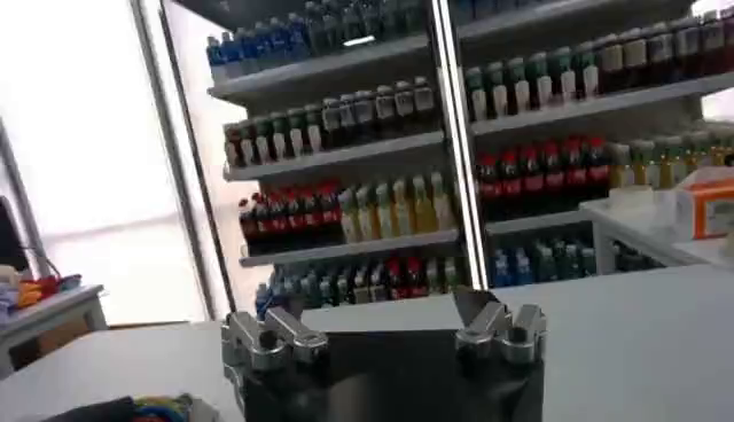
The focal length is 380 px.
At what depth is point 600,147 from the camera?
1277 millimetres

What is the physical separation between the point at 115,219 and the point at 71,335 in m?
0.760

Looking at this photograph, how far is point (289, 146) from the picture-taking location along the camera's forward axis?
1515mm

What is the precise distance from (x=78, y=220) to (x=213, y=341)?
8.243ft

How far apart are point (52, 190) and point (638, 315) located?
321.0 cm

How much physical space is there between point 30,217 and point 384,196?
2633 millimetres

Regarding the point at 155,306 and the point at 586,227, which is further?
the point at 155,306

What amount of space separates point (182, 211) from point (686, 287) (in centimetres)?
236.2

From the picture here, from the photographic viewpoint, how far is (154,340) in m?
0.708

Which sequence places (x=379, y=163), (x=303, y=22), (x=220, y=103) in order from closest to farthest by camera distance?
(x=303, y=22)
(x=379, y=163)
(x=220, y=103)

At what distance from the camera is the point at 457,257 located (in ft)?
4.919

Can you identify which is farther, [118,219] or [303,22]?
[118,219]

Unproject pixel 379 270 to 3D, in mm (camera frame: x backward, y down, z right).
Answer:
(-1559, 211, 32)

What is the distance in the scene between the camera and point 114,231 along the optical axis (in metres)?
2.466

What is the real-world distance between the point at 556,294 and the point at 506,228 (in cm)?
76.1

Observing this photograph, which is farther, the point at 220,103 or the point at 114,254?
the point at 114,254

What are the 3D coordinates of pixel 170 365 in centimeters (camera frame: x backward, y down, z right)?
(-59.3, 23.1, -31.6)

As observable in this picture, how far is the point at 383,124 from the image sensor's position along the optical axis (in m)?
1.428

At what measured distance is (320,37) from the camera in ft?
4.740

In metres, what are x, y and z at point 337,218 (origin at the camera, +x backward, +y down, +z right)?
(-1.479, 0.000, -0.130)

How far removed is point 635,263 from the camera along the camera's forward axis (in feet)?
4.154

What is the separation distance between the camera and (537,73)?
51.03 inches

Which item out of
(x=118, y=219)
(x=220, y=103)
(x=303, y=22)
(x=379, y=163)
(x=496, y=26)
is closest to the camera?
(x=496, y=26)
